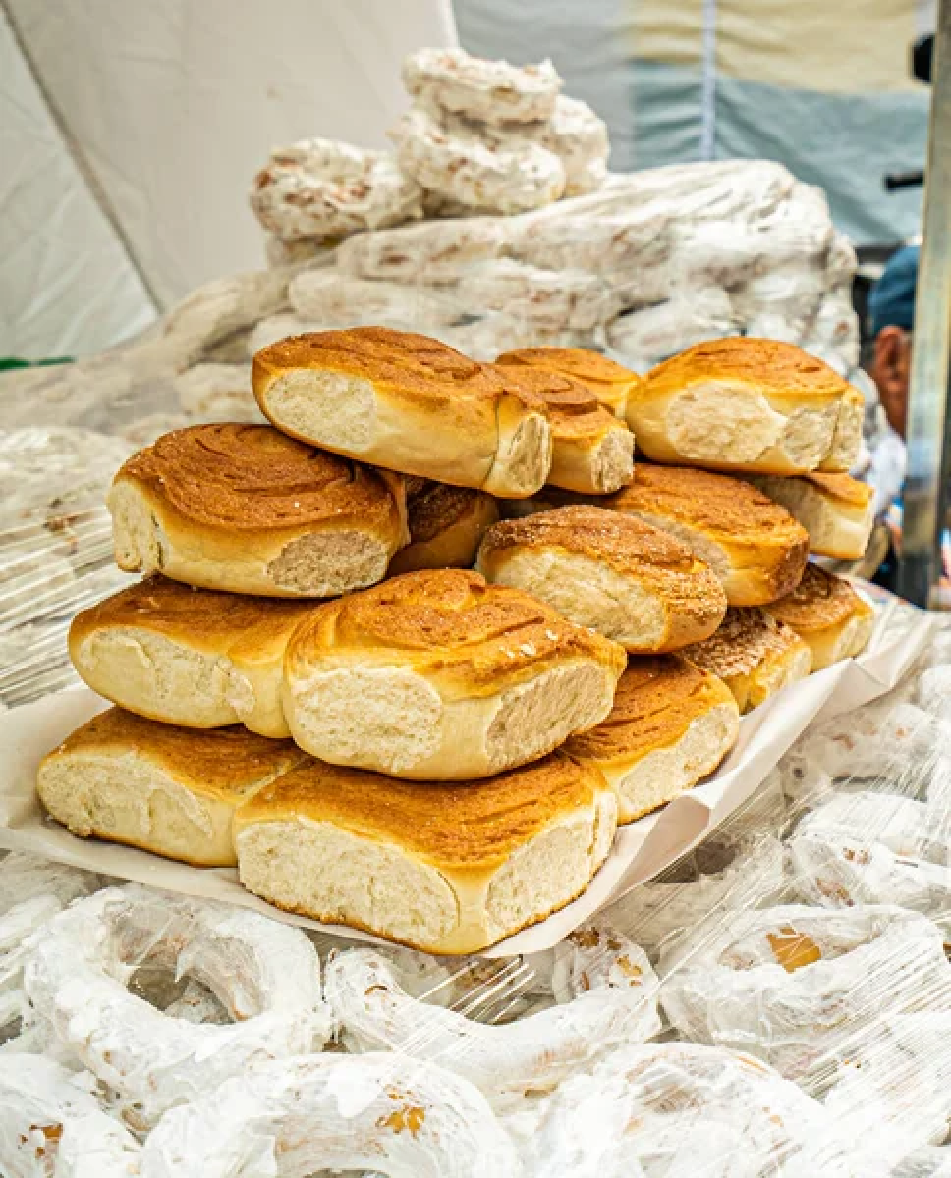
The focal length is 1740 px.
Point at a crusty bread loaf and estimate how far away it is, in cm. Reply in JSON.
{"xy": [429, 851], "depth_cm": 63.5}
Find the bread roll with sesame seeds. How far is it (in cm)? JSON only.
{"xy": [445, 680], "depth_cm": 64.4}
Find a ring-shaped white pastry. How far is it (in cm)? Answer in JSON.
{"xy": [517, 1047], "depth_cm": 59.8}
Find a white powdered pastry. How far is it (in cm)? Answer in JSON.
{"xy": [335, 1124], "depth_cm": 56.2}
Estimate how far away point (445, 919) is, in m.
0.639
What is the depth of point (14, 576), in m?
0.929
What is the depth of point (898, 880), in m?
0.696
